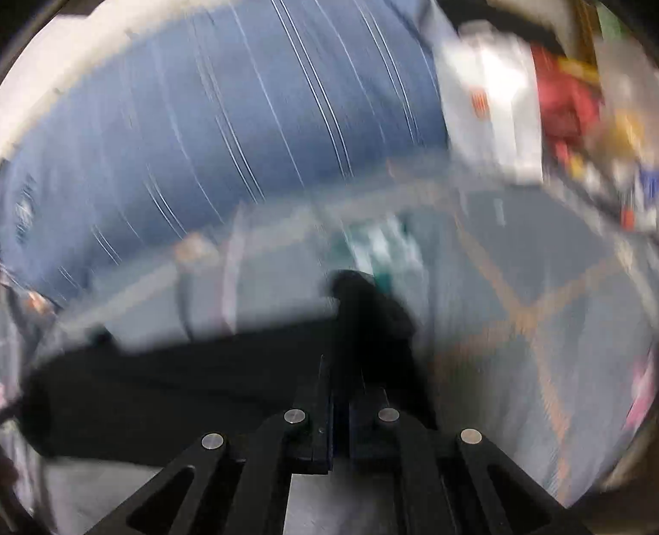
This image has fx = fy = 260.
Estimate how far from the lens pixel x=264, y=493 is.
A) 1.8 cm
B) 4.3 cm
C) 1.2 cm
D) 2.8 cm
B
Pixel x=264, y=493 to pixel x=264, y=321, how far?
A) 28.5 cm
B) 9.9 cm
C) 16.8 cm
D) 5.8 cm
C
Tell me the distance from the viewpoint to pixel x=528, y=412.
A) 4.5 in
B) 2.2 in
A
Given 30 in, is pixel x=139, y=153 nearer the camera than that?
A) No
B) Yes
B
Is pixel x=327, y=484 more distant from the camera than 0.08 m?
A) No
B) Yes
B
